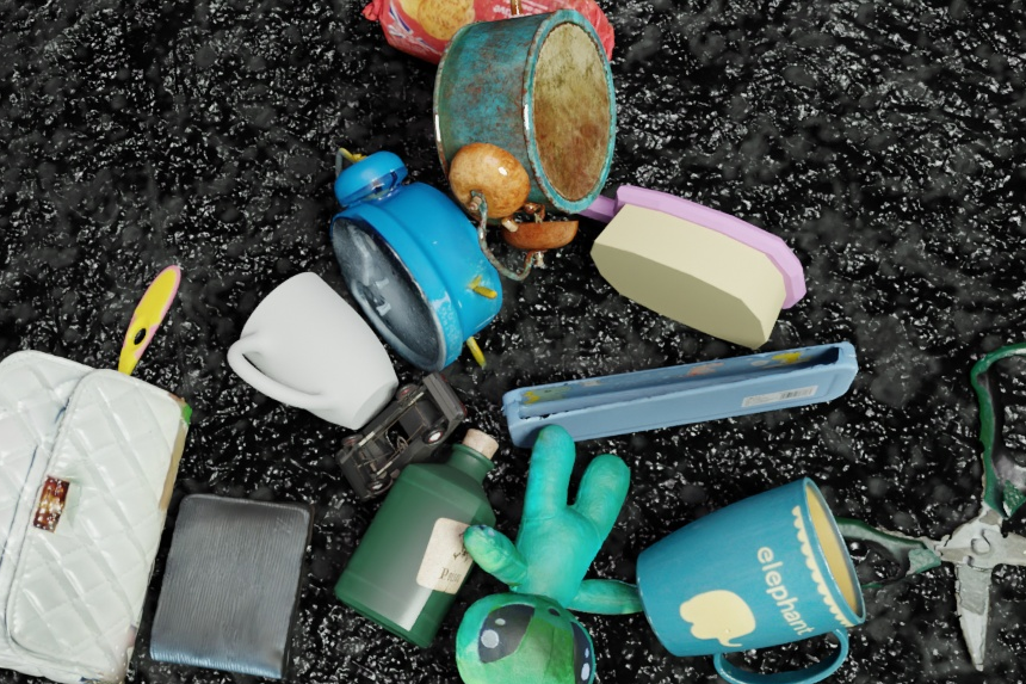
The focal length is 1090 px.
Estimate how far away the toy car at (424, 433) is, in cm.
69.4
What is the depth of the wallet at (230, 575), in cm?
69.5
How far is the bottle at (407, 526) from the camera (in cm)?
66.4
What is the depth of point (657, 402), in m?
0.65
